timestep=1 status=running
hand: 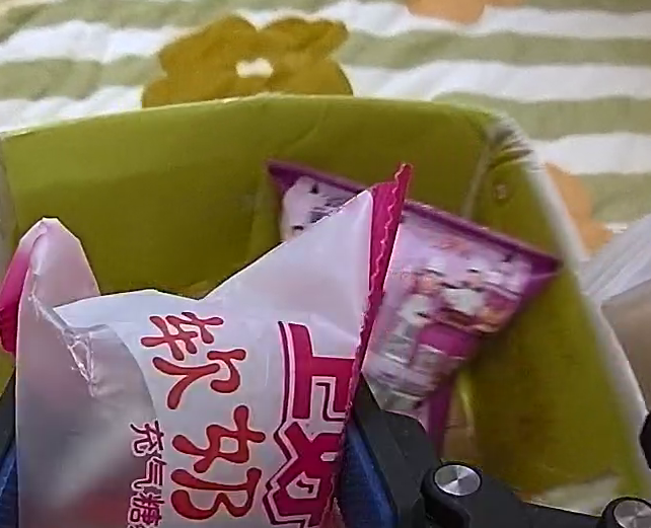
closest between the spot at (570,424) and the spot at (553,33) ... spot at (570,424)
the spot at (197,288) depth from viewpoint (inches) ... 13.2
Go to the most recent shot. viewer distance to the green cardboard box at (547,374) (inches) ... 10.9
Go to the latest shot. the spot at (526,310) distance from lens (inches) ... 11.5
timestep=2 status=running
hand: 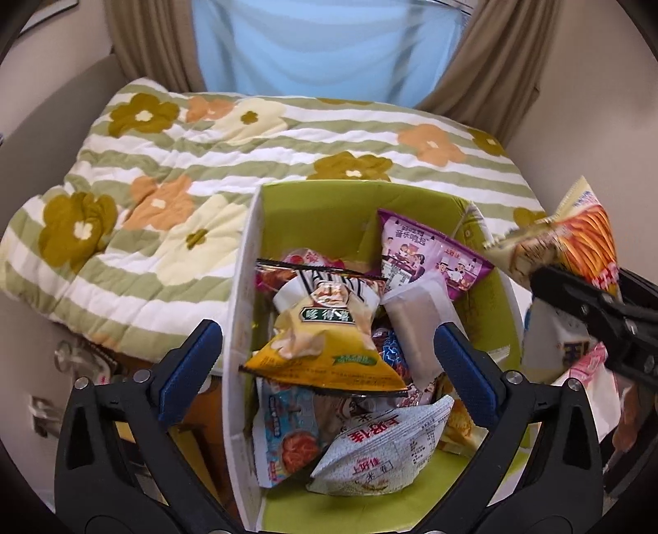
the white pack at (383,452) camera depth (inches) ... 5.0
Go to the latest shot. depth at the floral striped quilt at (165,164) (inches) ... 25.7
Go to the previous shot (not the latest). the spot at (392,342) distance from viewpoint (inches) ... 10.8
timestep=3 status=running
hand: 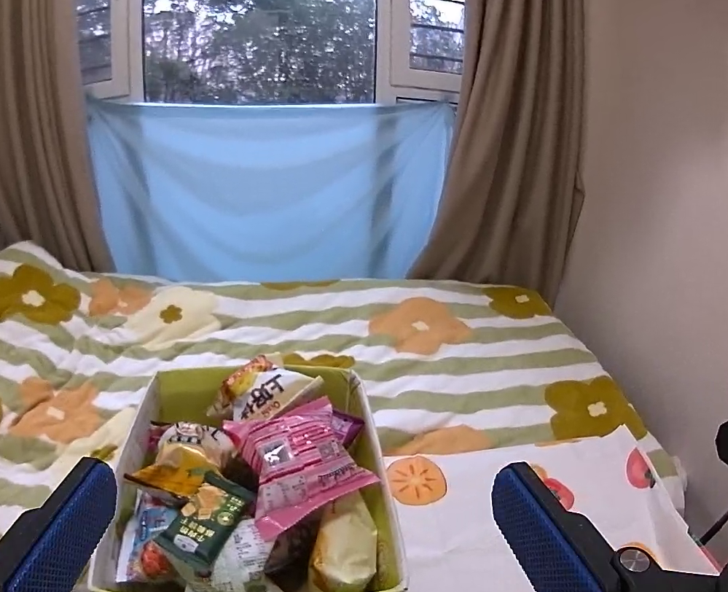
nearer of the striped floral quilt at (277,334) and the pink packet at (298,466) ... pink packet
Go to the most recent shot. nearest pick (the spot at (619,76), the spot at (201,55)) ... spot at (619,76)
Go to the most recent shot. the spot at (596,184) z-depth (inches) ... 52.9
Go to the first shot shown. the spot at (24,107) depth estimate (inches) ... 25.4
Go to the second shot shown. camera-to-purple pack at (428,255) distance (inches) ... 9.9
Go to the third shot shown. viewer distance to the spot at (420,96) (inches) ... 59.9
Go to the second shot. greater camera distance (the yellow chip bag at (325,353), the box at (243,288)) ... box
